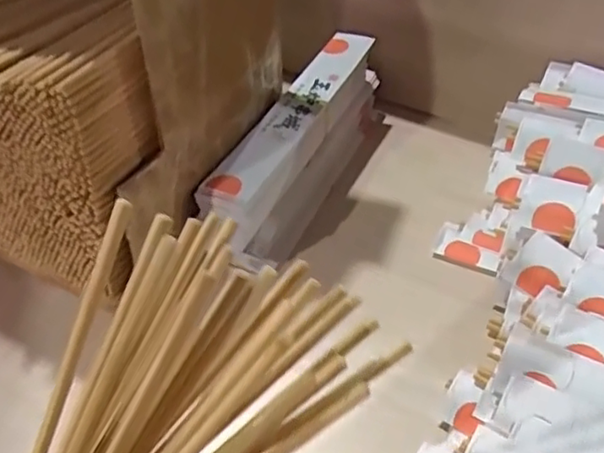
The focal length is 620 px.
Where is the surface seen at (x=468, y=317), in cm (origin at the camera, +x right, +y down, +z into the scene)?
(13.1, 7.1, 48.5)

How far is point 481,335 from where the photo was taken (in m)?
0.471

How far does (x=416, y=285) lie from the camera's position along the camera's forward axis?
524 mm

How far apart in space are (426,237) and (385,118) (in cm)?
20.1

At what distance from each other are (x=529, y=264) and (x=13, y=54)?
0.403 meters

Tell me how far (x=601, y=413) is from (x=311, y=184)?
1.074 ft

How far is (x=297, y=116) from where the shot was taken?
0.571m

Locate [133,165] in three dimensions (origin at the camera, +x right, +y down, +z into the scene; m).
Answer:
(-0.122, -0.044, 0.448)

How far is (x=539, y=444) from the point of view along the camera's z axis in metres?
0.390

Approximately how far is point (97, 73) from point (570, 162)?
0.364 meters

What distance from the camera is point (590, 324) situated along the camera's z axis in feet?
1.330

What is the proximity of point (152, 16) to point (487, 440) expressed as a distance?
35.0 centimetres

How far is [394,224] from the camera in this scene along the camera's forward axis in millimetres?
582

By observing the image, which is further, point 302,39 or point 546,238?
point 302,39

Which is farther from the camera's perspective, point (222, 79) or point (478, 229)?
point (478, 229)

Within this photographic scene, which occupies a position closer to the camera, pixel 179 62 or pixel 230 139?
pixel 179 62

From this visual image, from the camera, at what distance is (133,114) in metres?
0.429

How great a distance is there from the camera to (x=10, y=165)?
45.0cm

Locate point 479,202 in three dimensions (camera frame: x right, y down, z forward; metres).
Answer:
(0.166, -0.023, 0.578)

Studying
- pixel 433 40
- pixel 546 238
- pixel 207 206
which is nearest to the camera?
pixel 546 238

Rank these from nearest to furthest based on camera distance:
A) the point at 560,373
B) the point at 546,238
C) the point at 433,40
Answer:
the point at 560,373, the point at 546,238, the point at 433,40

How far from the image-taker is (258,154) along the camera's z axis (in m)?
0.533

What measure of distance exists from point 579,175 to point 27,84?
1.340ft
